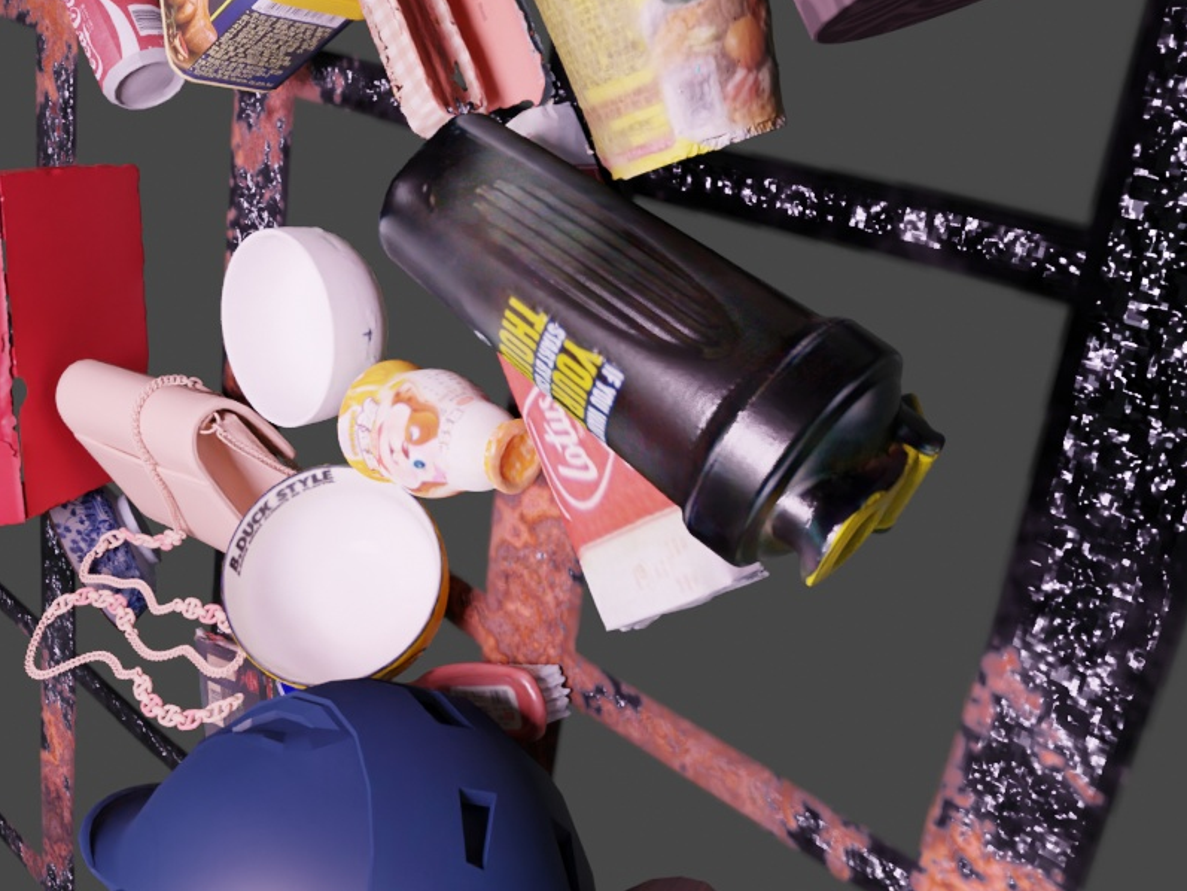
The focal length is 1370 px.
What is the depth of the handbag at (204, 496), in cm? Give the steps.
Edges: (221, 395), (146, 716)
Physical size across the line of sight: about 18.8 cm
Size in the image = sqrt((221 - 146)^2 + (716 - 395)^2) = 330 px
Depth = focal length * physical size / size in the image = 1370 * 18.8 / 330 = 78.0 cm
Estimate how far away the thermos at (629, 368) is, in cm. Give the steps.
Edges: (394, 179), (900, 514)
Physical size across the line of sight: about 22.8 cm
Size in the image = sqrt((900 - 394)^2 + (514 - 179)^2) = 607 px
Depth = focal length * physical size / size in the image = 1370 * 22.8 / 607 = 51.5 cm
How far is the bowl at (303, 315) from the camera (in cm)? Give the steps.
Edges: (301, 227), (301, 427)
Physical size across the line of sight: about 10.7 cm
Size in the image = 427 - 227 = 200 px
Depth = focal length * physical size / size in the image = 1370 * 10.7 / 200 = 73.3 cm
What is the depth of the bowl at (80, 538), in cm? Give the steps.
Edges: (81, 496), (144, 613)
Physical size across the line of sight: about 9.1 cm
Size in the image = sqrt((144 - 81)^2 + (613 - 496)^2) = 133 px
Depth = focal length * physical size / size in the image = 1370 * 9.1 / 133 = 93.7 cm
